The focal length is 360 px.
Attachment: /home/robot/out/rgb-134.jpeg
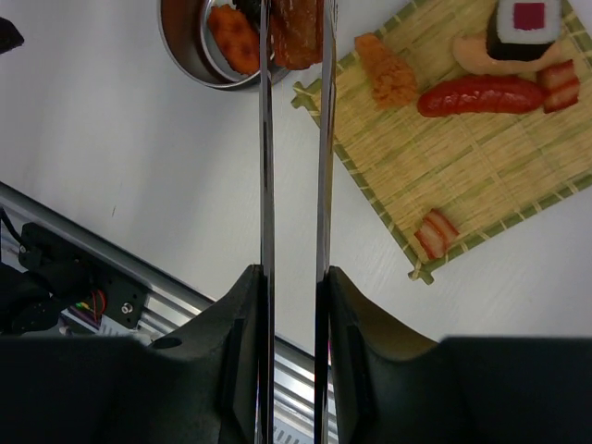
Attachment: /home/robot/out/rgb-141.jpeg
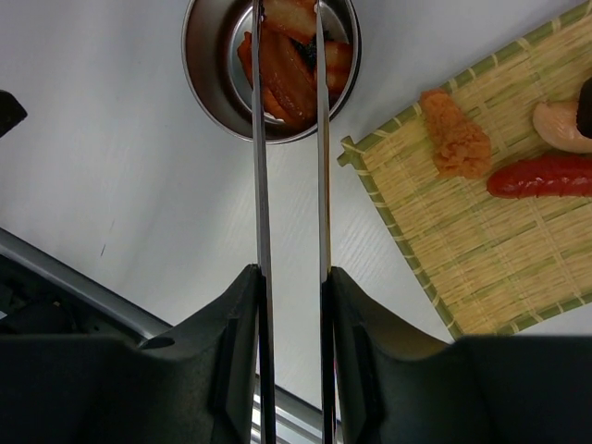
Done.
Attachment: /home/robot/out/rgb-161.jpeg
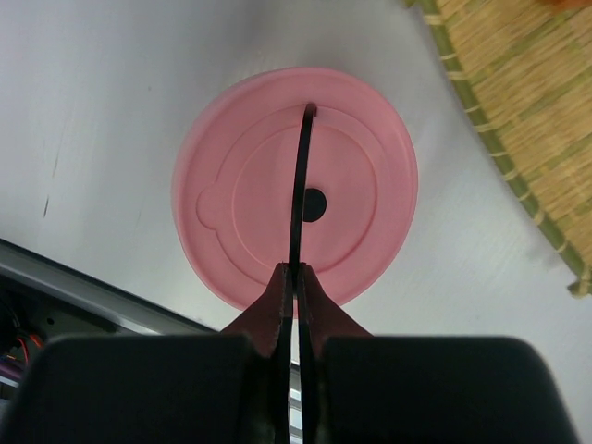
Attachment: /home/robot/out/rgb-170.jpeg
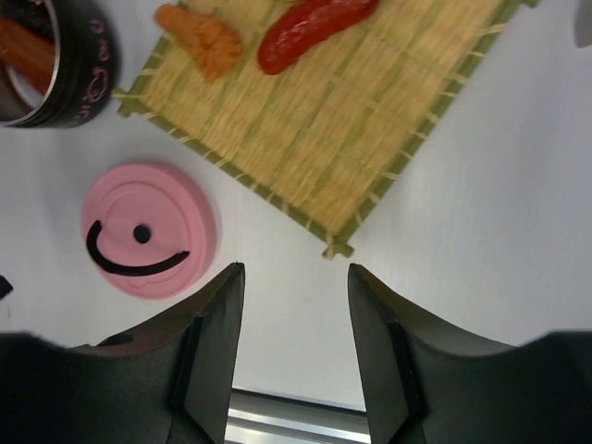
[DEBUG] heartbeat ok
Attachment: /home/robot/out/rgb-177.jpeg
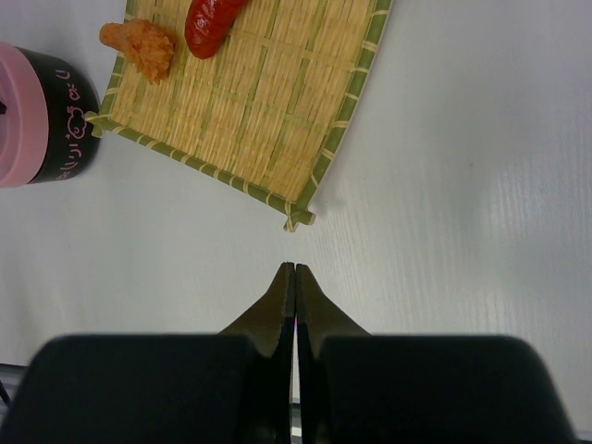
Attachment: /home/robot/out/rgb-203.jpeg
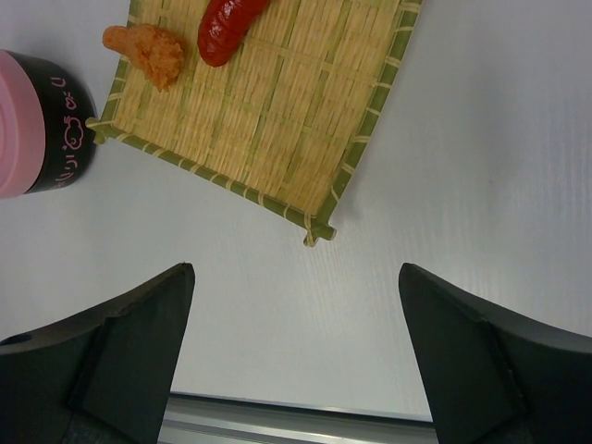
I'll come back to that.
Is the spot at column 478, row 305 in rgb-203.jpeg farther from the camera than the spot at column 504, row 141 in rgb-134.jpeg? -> No.
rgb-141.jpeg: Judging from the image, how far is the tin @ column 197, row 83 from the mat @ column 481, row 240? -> Approx. 25.4 centimeters.
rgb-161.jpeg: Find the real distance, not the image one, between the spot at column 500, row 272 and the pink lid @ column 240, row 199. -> Approx. 18.5 centimeters.
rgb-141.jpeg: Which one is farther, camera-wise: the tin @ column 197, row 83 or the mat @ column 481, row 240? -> The mat.
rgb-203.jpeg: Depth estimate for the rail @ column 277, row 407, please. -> Approx. 32.5 centimeters.
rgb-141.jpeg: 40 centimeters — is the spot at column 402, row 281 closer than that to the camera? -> Yes.
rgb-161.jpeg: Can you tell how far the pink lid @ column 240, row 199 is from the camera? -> Approx. 17.5 centimeters.
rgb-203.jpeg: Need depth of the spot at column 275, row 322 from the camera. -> Approx. 30.1 centimeters.
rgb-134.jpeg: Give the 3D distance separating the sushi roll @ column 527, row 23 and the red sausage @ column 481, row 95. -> Approx. 5.5 centimeters.
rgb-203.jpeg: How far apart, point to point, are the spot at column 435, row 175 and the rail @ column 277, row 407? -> Approx. 24.2 centimeters.
